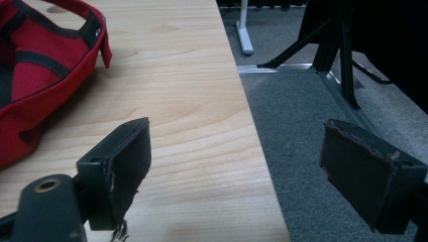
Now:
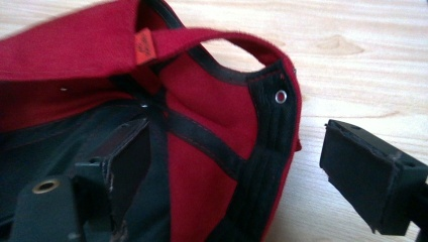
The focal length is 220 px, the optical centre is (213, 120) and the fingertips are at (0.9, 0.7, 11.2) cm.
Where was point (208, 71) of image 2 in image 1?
[50, 30]
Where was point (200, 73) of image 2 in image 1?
[42, 31]
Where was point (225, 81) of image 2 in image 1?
[64, 35]
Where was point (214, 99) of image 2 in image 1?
[58, 47]
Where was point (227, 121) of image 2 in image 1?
[70, 61]
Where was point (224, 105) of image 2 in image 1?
[67, 51]
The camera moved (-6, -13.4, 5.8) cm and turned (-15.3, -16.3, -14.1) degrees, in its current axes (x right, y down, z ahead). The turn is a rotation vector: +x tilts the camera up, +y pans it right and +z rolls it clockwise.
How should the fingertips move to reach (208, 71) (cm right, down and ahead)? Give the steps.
Match in image 1: (50, 30)
Lens distortion: small
Corrected for the turn = (50, 30) rotated by (15.3, 16.3, 14.1) degrees = (146, -61)
Disparity in y = -61 - 71 = -132 px
Pixels from centre = -61 - 120 = -181 px
Depth = (focal length · move down - pixels from centre · move ahead) / disparity = (220 · (-13.4) - (-181) · 5.8) / (-132) = (-2948 - (-1049.8)) / (-132) = -1898.2 / (-132) = 14.4 cm
Right of the camera = (x - centre x) · depth / focal length = (208 - 213) · 14.4 / 220 = -0.3 cm
Down from the camera = (y - centre y) · depth / focal length = (71 - 120) · 14.4 / 220 = -3.2 cm
From the fingertips = (right, down, depth) - fingertips = (-0.3, -3.2, 14.4) - (0.9, 0.7, 11.2) = (-1.2, -3.9, 3.2) cm
Would closing now pinch that exact spot? no
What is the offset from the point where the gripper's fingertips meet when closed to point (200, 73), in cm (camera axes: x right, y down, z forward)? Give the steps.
Match in image 1: (42, 31)
Lens distortion: small
Corrected for the turn = (42, 31) rotated by (15.3, 16.3, 14.1) degrees = (139, -60)
Disparity in y = -60 - 73 = -133 px
Pixels from centre = -60 - 120 = -180 px
Depth = (focal length · move down - pixels from centre · move ahead) / disparity = (220 · (-13.4) - (-180) · 5.8) / (-133) = (-2948 - (-1044)) / (-133) = -1904 / (-133) = 14.3 cm
Right of the camera = (x - centre x) · depth / focal length = (200 - 213) · 14.3 / 220 = -0.8 cm
Down from the camera = (y - centre y) · depth / focal length = (73 - 120) · 14.3 / 220 = -3.1 cm
From the fingertips = (right, down, depth) - fingertips = (-0.8, -3.1, 14.3) - (0.9, 0.7, 11.2) = (-1.7, -3.8, 3.1) cm
Would closing now pinch that exact spot? no
